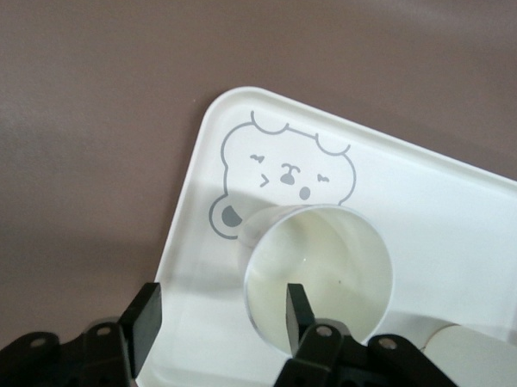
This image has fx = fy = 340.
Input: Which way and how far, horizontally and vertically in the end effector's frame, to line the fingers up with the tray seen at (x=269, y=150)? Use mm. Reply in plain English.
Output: Aligning the claw with the tray seen at (x=269, y=150) in the gripper's frame takes 28 mm right and 80 mm up.
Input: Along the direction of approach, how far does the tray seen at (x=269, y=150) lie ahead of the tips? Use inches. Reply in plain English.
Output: Ignoring sideways offset, the tray seen at (x=269, y=150) is ahead of the fingertips along the approach axis by 3.0 in.
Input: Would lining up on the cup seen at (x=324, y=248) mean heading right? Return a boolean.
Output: true
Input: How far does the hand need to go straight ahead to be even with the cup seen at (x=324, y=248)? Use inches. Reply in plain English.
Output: The forward offset of the cup seen at (x=324, y=248) from the gripper's fingertips along the gripper's pointing direction is 2.3 in.
